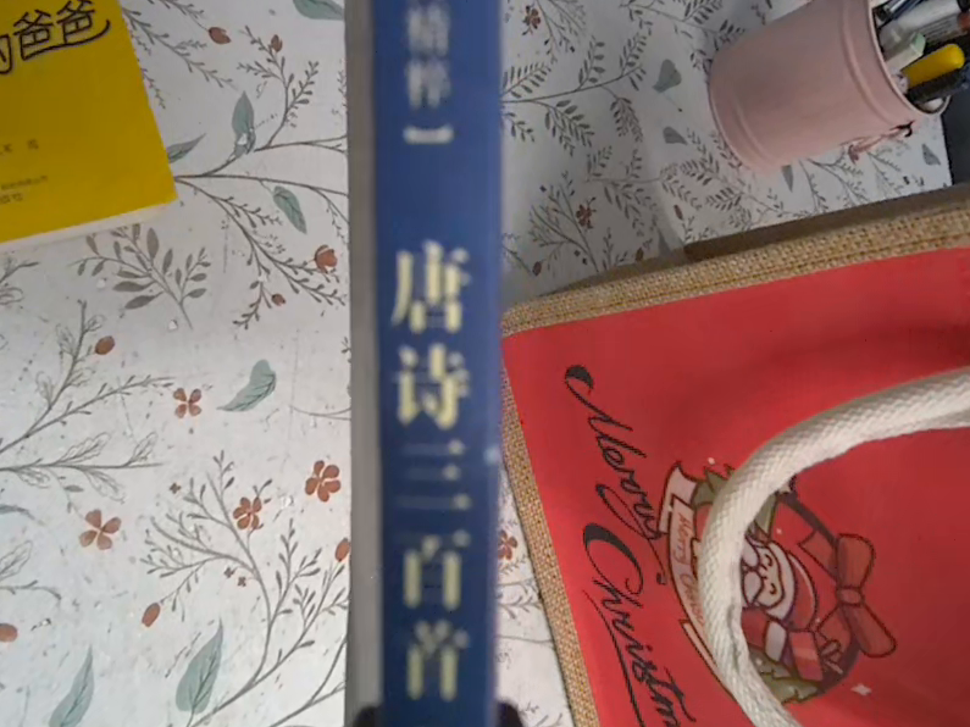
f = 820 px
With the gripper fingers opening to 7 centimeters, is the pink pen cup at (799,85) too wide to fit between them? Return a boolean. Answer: True
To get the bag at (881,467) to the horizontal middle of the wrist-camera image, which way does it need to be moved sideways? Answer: Left.
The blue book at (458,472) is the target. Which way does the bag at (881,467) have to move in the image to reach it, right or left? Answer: Left.
